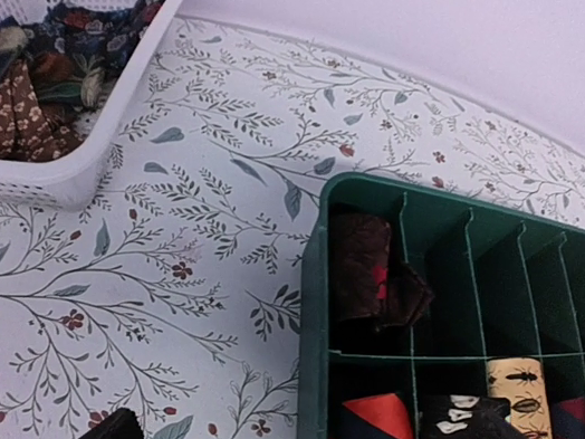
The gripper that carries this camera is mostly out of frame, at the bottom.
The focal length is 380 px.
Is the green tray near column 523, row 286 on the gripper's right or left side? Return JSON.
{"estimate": "right"}
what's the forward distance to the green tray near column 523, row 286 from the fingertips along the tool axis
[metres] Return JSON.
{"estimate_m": 0.170}
